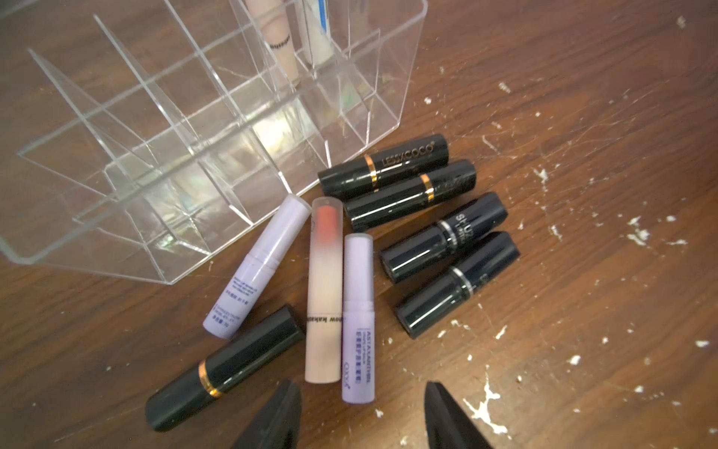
How far is the spot at pixel 571,352 located from the spot at pixel 342,205? Use centimetres. Use a full sentence. Answer: Between the spot at pixel 571,352 and the spot at pixel 342,205, the distance is 15.9 cm.
Report the depth value at the spot at pixel 571,352. Use centimetres. Use a full sentence. Answer: The camera is separated from the spot at pixel 571,352 by 14.9 cm.
I'm trying to figure out if the spot at pixel 405,379 or the spot at pixel 376,149 is closer to the camera. Which? Use a full sentence. Answer: Between the spot at pixel 405,379 and the spot at pixel 376,149, the one more in the foreground is the spot at pixel 405,379.
I'd like the distance from the camera to the spot at pixel 598,225. Use centimetres. Use a full sentence. Answer: Measured from the camera, the spot at pixel 598,225 is 16.8 cm away.
How far does the camera sit from the spot at pixel 559,413? Use centimetres. Use a full sentence. Answer: The z-distance from the camera to the spot at pixel 559,413 is 14.1 cm.
